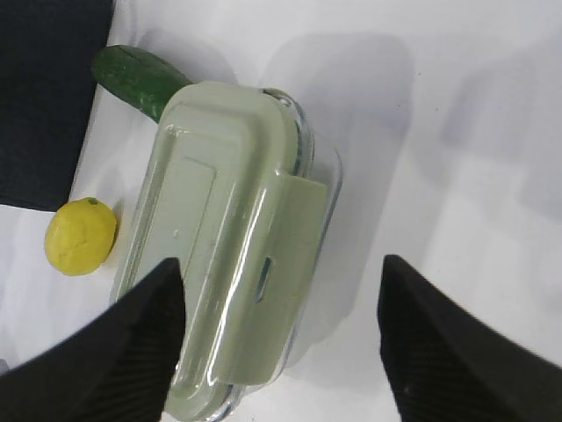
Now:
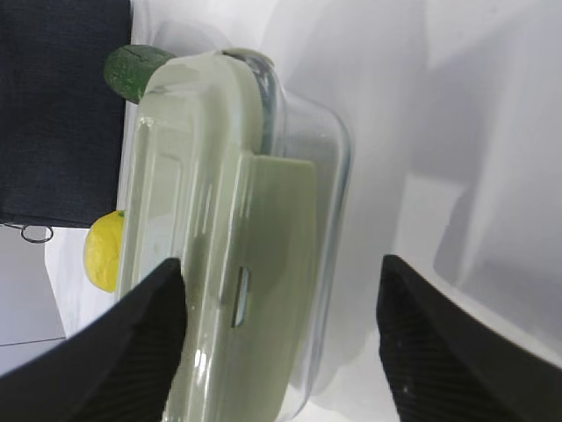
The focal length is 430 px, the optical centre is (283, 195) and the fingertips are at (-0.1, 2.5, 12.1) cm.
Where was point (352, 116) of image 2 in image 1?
[343, 149]
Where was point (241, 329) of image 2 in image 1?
[259, 303]
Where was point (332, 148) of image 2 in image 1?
[330, 172]
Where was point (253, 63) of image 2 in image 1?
[287, 103]
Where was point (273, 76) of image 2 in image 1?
[304, 116]
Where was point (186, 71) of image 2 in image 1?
[227, 97]
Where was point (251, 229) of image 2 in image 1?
[279, 230]
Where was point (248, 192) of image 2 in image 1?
[281, 202]
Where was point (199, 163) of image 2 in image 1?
[239, 174]
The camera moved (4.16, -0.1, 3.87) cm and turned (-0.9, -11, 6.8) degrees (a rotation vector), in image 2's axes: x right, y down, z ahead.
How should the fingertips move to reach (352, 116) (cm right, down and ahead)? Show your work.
Match in image 1: (343, 149)
Lens distortion: small
Without the rotation = (343, 149) rotated by (0.9, 11, -6.8) degrees = (424, 128)
Parallax in x = 424 − 352 = 72 px
Pixels from centre = 424 − 283 = 141 px
Depth = (focal length × move right − pixels from centre × move ahead) ÷ parallax = (430 × 4.16 − 141 × 3.87) ÷ 72 = (1788.8 − 545.67) ÷ 72 = 1243.13 ÷ 72 = 17.3 cm
Right of the camera = (x − centre x) × depth ÷ focal length = (352 − 283) × 17.3 ÷ 430 = 2.8 cm
Down from the camera = (y − centre y) × depth ÷ focal length = (116 − 195) × 17.3 ÷ 430 = -3.2 cm
Offset = (right, down, depth) − fingertips = (2.8, -3.2, 17.3) − (-0.1, 2.5, 12.1) = (2.9, -5.7, 5.2) cm
Would the fingertips close on that exact spot? no
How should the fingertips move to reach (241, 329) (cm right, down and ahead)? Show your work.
Match in image 1: (259, 303)
Lens distortion: small
Without the rotation = (259, 303) rotated by (0.9, 11, -6.8) degrees = (354, 294)
Parallax in x = 354 − 241 = 113 px
Pixels from centre = 354 − 283 = 71 px
Depth = (focal length × move right − pixels from centre × move ahead) ÷ parallax = (430 × 4.16 − 71 × 3.87) ÷ 113 = (1788.8 − 274.77) ÷ 113 = 1514.03 ÷ 113 = 13.4 cm
Right of the camera = (x − centre x) × depth ÷ focal length = (241 − 283) × 13.4 ÷ 430 = -1.3 cm
Down from the camera = (y − centre y) × depth ÷ focal length = (329 − 195) × 13.4 ÷ 430 = 4.2 cm
Offset = (right, down, depth) − fingertips = (-1.3, 4.2, 13.4) − (-0.1, 2.5, 12.1) = (-1.2, 1.7, 1.3) cm
Would the fingertips close on that exact spot? no
